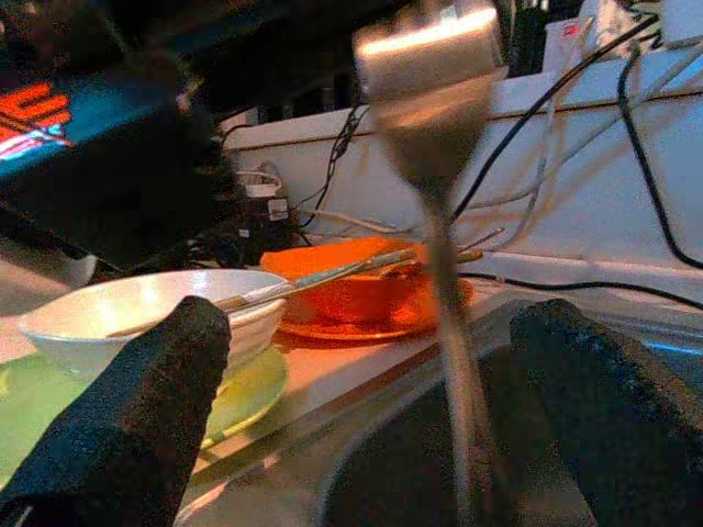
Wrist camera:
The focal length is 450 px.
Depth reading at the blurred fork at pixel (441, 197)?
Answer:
4.3 inches
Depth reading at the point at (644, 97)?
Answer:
14.4 inches
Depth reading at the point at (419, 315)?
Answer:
15.9 inches
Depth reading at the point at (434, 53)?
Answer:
3.8 inches
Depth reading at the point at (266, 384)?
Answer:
11.3 inches
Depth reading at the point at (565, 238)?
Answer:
18.5 inches
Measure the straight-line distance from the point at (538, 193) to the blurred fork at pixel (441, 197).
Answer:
16.4 inches
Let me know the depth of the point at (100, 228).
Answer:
3.3 inches
